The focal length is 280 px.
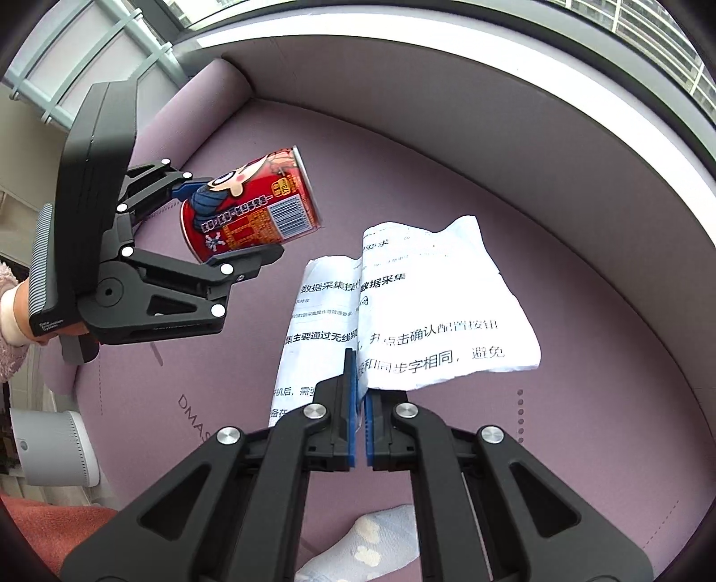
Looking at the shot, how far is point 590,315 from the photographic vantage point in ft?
0.76

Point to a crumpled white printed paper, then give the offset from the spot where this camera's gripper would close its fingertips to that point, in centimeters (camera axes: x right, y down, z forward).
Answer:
(430, 305), offset (3.2, -2.9, -0.5)

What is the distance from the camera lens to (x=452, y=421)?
0.25 metres

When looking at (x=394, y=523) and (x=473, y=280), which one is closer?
(x=473, y=280)

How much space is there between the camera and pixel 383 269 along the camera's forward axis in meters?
0.15

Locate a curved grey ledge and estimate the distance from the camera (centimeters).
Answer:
[492, 90], 17.0 centimeters

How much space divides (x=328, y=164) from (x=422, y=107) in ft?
0.54

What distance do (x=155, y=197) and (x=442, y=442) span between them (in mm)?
203

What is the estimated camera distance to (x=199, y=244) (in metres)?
0.15

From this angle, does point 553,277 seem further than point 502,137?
Yes

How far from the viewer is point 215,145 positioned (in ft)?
1.56

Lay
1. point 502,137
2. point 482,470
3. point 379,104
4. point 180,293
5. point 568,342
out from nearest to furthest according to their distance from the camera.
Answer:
point 482,470 → point 180,293 → point 502,137 → point 568,342 → point 379,104

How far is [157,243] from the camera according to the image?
44.6 centimetres

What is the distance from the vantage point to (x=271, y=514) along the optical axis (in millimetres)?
42

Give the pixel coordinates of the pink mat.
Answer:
[560,425]

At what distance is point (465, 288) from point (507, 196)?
22.7 centimetres

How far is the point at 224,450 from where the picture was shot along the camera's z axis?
62mm

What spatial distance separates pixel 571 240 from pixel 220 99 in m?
0.63

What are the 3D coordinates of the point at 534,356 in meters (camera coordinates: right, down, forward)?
(0.076, 0.029, 0.097)

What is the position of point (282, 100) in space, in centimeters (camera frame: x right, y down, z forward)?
(-15.5, -38.3, 44.6)

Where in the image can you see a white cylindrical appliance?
(54,448)
